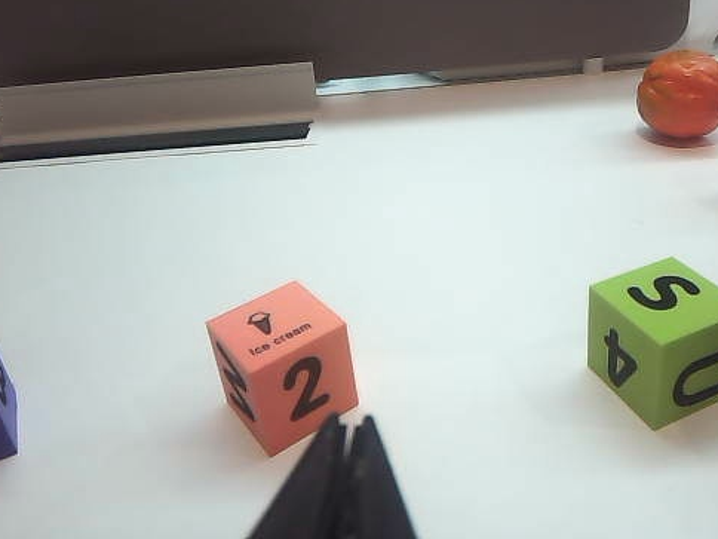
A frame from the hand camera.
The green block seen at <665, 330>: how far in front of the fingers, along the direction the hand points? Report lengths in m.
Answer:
around 0.158 m
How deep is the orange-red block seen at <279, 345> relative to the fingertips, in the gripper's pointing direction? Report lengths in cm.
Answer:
around 16.0 cm
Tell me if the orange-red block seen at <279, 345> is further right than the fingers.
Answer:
no
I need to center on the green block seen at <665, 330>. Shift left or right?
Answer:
right
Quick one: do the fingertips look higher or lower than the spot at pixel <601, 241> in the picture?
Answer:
lower
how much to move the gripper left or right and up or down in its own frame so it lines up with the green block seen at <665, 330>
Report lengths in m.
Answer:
right by 0.115 m and down by 0.128 m
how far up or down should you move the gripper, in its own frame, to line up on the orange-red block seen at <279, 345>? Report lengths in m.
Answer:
down by 0.144 m
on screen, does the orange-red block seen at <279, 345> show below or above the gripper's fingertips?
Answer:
above
